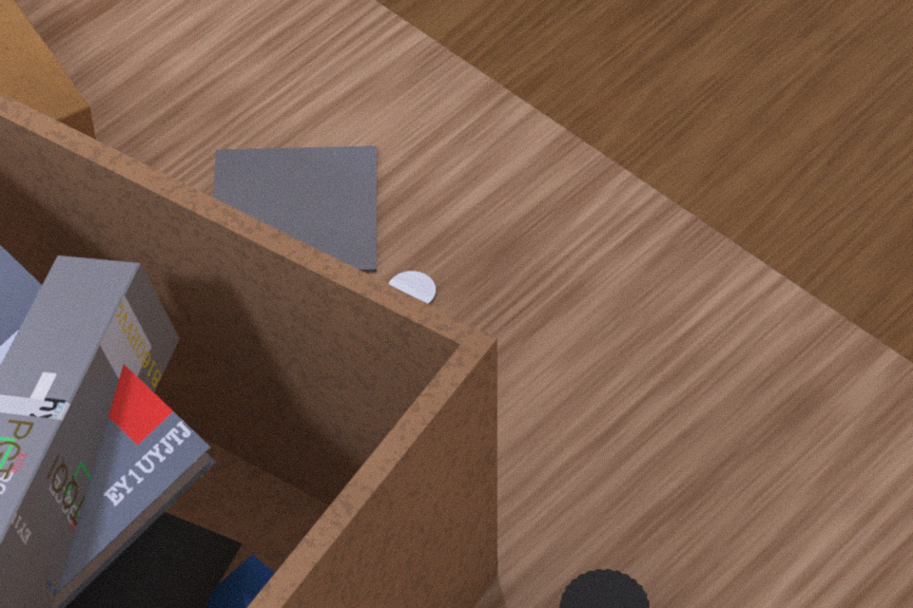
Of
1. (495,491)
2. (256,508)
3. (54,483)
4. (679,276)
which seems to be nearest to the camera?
(54,483)

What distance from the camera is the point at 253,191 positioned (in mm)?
1289

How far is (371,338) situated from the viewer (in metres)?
1.05

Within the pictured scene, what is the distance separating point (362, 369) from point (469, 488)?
0.07 m

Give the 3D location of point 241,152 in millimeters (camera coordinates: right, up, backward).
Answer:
(-109, 76, -1306)

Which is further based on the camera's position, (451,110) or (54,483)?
(451,110)

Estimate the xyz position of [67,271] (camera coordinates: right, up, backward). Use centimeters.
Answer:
(-15.5, 1.3, -103.6)

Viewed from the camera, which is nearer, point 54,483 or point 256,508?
point 54,483

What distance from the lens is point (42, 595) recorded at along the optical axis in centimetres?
98.3

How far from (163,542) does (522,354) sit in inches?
9.79

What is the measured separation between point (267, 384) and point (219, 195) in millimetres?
190

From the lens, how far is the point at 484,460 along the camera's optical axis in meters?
1.06

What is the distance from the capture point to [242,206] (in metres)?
1.28

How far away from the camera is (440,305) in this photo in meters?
1.25

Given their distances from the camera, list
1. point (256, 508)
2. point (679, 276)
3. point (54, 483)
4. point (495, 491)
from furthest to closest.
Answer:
point (679, 276) → point (256, 508) → point (495, 491) → point (54, 483)

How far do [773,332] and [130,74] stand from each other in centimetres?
36.4

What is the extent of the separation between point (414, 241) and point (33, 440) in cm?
33.1

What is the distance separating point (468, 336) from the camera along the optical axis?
3.332 feet

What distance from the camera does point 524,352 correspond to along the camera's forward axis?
122.6cm

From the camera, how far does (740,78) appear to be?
248.7 centimetres

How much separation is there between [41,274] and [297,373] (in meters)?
0.14

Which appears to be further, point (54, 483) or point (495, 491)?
point (495, 491)

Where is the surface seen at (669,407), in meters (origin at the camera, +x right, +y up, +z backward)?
(0.099, -0.048, -1.205)
